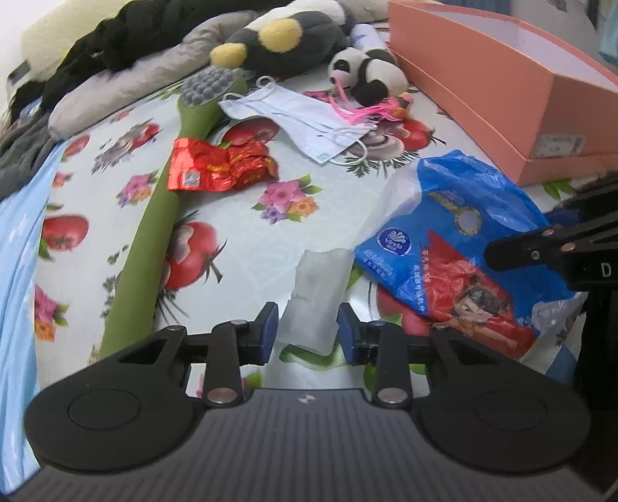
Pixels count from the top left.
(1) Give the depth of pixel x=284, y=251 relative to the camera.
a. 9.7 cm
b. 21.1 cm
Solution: b.
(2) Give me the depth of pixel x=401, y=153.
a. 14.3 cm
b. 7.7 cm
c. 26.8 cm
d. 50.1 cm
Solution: c.
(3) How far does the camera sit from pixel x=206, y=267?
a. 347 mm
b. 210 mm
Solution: b.
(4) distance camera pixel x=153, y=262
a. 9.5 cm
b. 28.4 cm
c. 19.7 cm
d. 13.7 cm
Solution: c.
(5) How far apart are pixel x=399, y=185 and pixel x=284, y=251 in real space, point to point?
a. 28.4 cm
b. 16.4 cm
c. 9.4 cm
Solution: c.
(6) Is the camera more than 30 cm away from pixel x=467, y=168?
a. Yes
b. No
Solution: b.
